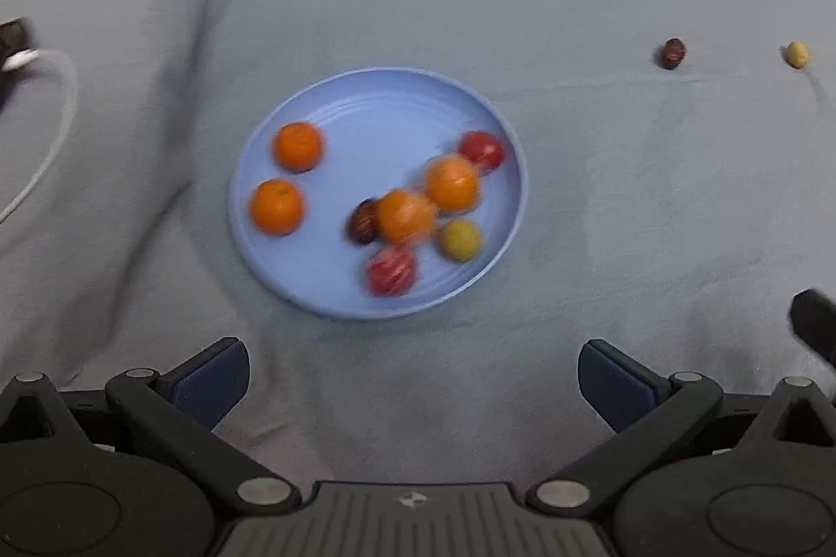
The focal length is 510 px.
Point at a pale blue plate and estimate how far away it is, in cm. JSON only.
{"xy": [384, 122], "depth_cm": 37.2}
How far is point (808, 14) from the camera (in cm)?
43.6
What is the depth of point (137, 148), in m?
0.277
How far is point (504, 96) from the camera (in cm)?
39.1
